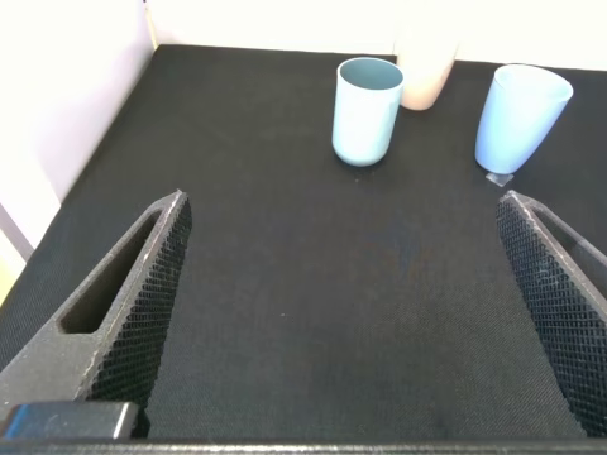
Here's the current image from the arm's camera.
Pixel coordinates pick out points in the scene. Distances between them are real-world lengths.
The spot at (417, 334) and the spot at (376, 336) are 3.7 cm apart.
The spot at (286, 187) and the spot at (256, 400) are 23.3 cm apart.
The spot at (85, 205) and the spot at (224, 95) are 25.0 cm apart.
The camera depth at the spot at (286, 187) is 46.5 cm.
